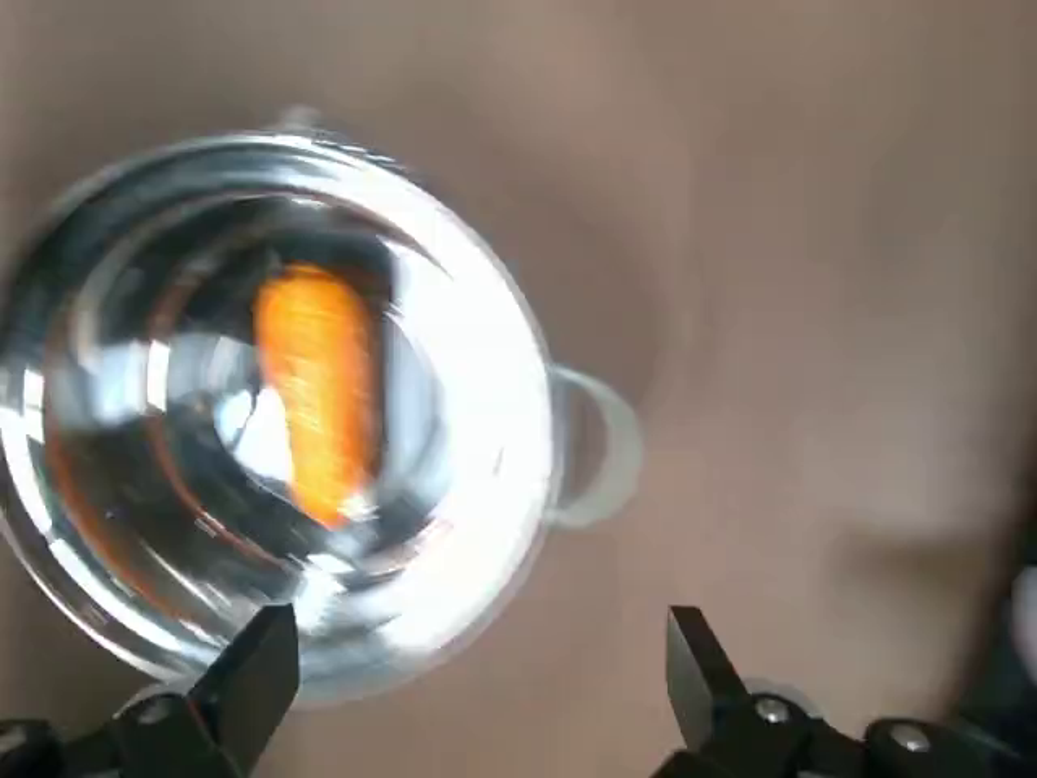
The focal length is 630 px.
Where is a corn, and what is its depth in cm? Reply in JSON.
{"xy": [318, 391], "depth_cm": 32.4}
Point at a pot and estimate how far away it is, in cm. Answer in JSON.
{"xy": [486, 422], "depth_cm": 34.6}
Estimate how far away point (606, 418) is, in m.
0.40
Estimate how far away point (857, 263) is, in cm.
39.0
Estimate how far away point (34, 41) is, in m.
0.36
